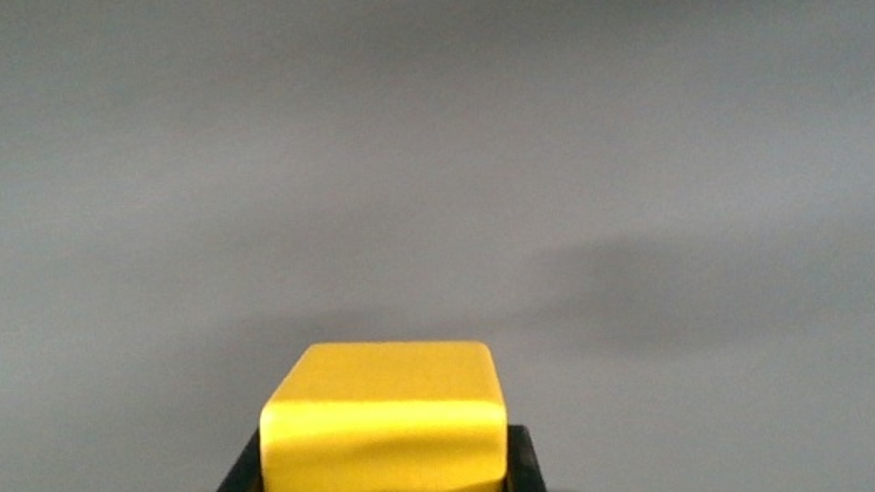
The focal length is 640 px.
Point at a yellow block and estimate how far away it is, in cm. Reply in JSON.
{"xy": [385, 436], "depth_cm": 12.7}
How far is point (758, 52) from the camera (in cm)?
25.9
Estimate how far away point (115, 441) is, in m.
0.329
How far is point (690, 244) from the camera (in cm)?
28.1
